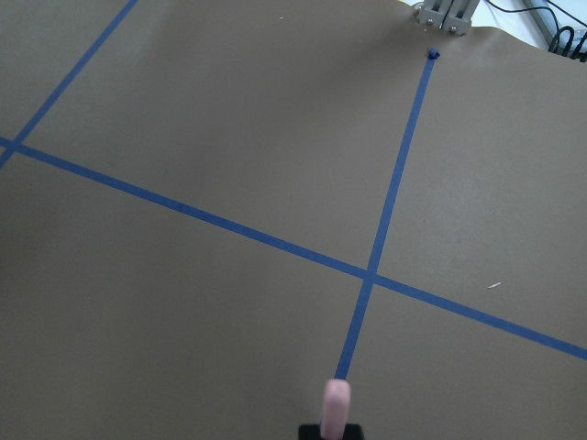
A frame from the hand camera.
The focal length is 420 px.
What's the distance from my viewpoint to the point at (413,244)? 43.6 cm
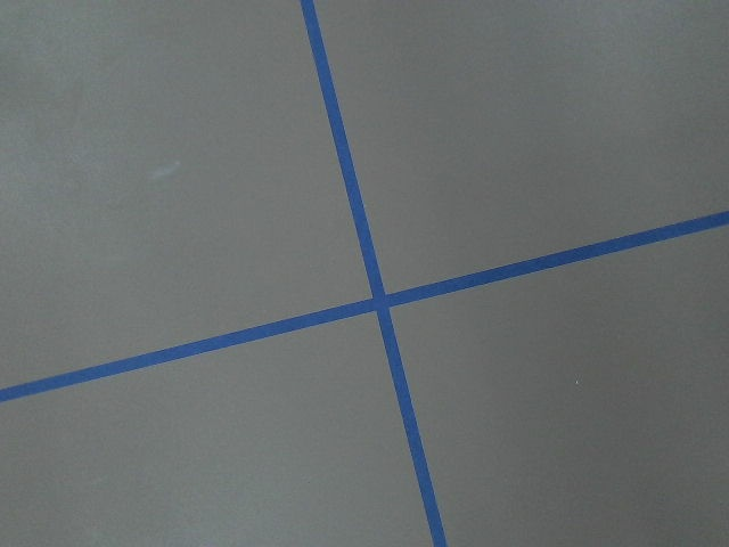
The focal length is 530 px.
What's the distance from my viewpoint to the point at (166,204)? 42.0 cm
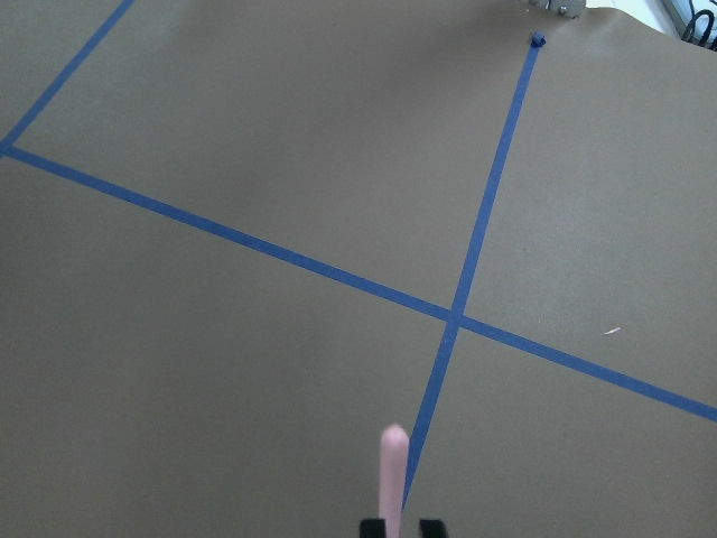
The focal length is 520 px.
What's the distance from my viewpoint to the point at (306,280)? 40.4 cm
